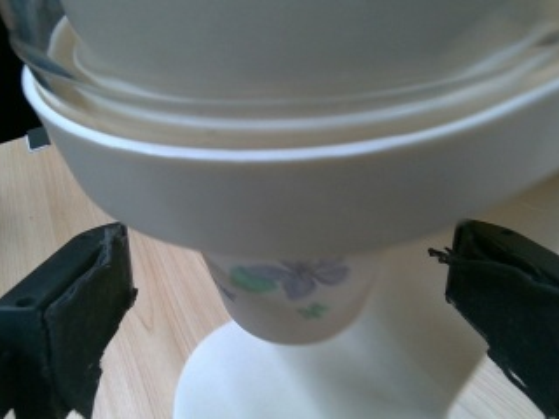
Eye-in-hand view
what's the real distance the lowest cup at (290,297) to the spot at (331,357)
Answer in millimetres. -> Roughly 124 millimetres
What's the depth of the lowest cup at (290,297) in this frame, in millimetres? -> Roughly 98 millimetres
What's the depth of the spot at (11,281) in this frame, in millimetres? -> Roughly 263 millimetres
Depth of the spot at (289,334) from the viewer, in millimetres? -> Roughly 112 millimetres
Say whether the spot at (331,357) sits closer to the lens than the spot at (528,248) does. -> No
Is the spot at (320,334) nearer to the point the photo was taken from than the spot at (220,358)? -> Yes
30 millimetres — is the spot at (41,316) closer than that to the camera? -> No
